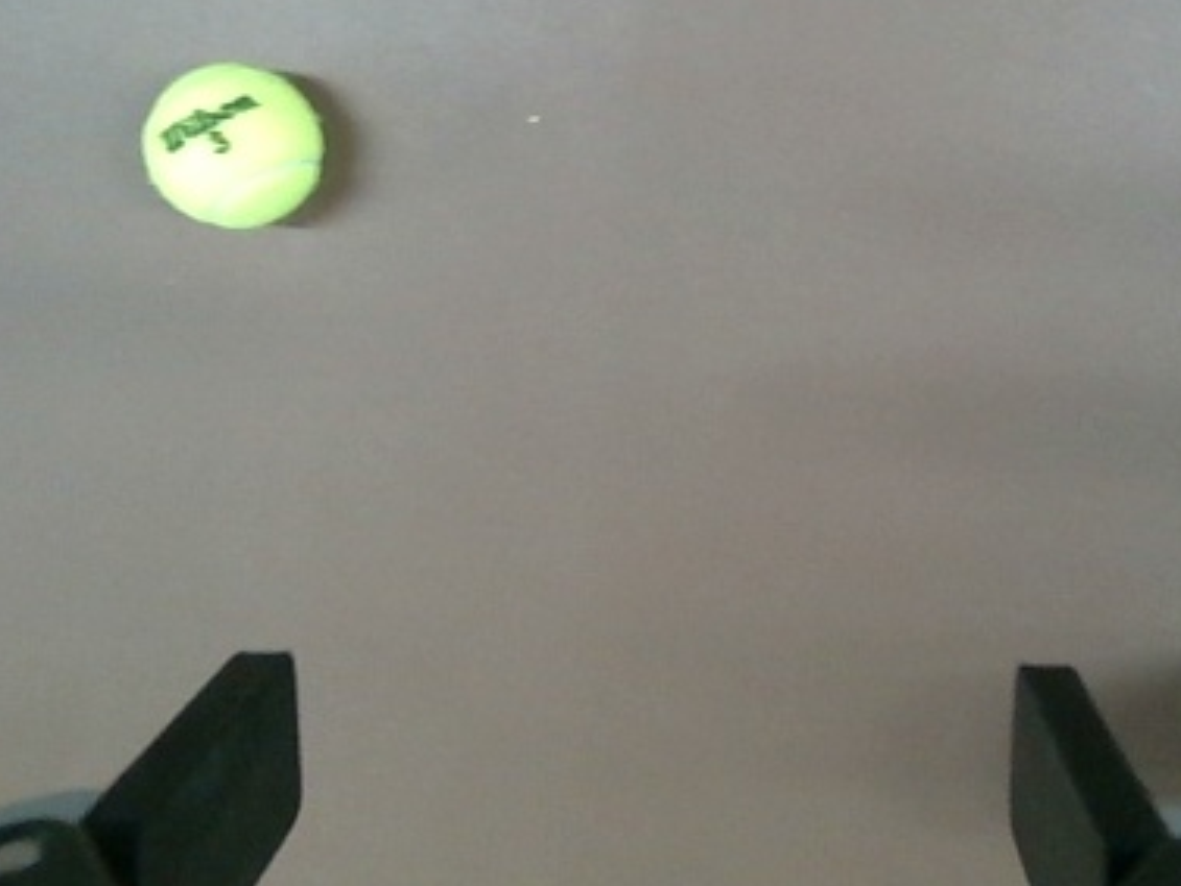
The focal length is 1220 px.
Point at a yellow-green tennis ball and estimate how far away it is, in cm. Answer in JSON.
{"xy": [233, 136], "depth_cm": 48.1}
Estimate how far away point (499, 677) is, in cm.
58.3
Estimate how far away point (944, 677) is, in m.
0.583
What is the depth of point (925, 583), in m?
0.575
